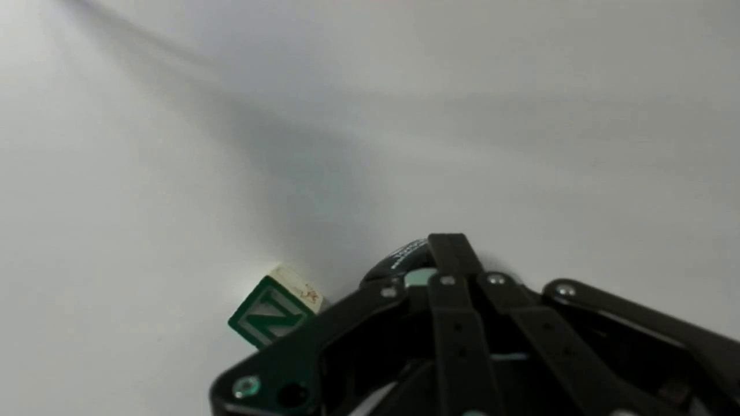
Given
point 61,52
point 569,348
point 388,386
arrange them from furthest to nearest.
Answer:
point 61,52 → point 388,386 → point 569,348

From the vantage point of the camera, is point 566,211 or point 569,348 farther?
point 566,211

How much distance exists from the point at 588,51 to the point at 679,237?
10.9 centimetres

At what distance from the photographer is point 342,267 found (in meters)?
0.22

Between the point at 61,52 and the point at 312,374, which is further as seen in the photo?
the point at 61,52

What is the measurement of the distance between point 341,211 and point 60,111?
0.15 meters

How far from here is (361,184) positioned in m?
0.22

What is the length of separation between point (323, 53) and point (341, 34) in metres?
0.01

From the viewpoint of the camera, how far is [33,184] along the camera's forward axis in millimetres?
213

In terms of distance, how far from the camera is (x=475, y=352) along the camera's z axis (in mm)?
89

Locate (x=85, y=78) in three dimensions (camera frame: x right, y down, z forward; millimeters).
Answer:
(-141, -65, 209)

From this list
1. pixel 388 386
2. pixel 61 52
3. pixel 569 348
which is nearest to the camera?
pixel 569 348

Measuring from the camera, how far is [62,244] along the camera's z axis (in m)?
0.22

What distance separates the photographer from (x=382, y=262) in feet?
0.71

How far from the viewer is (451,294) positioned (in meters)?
0.12

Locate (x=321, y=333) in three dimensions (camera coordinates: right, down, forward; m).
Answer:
(-0.012, 0.030, 0.102)

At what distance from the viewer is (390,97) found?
21.5 cm

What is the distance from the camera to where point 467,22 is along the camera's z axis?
0.21 m

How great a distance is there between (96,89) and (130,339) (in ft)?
0.42

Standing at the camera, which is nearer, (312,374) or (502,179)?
(312,374)

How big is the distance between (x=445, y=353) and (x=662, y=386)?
0.06 metres

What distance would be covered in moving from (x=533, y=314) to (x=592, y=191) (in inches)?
5.67

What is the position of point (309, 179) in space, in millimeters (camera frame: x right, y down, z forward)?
(-32, -15, 216)
